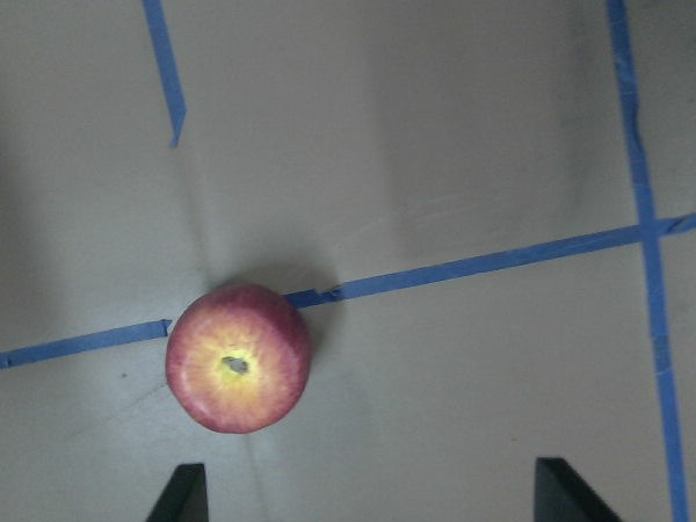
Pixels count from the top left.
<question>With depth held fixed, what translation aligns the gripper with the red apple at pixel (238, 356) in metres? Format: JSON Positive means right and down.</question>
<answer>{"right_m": -0.054, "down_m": -0.011}</answer>
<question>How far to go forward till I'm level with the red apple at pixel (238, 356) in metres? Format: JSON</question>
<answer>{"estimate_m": 0.094}</answer>
